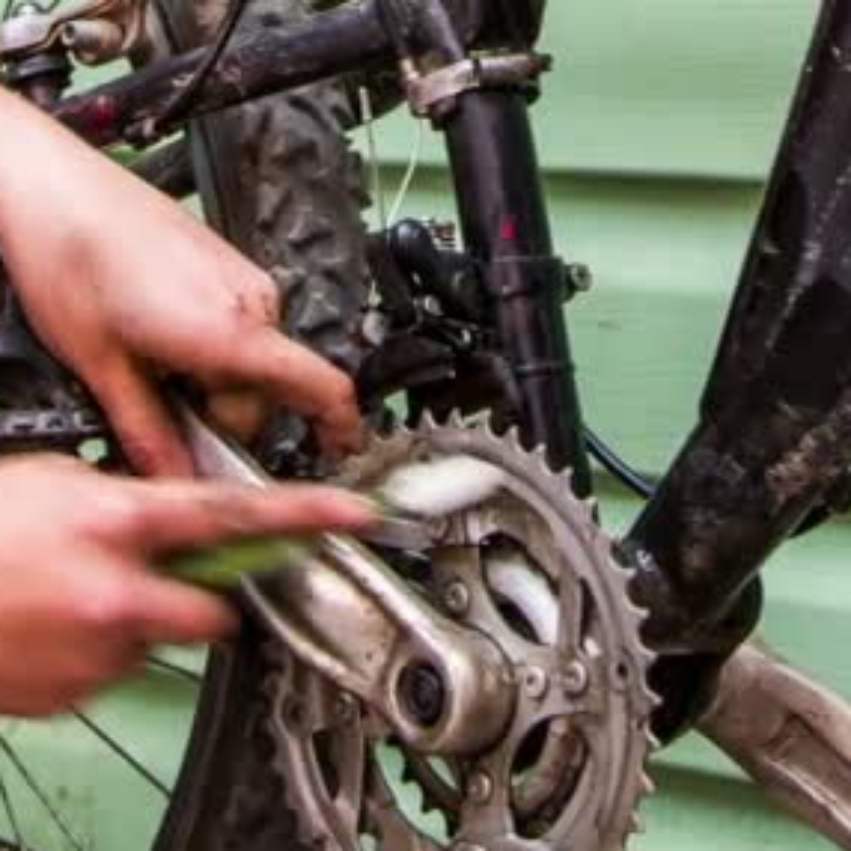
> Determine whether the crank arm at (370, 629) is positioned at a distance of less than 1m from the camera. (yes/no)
no
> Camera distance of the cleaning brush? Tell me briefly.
About 1.24m.
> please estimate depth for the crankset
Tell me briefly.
Close to 1.22m.
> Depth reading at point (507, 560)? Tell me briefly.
The depth is 1.24m.
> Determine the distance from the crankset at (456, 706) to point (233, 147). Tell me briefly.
Somewhere around 0.24m.
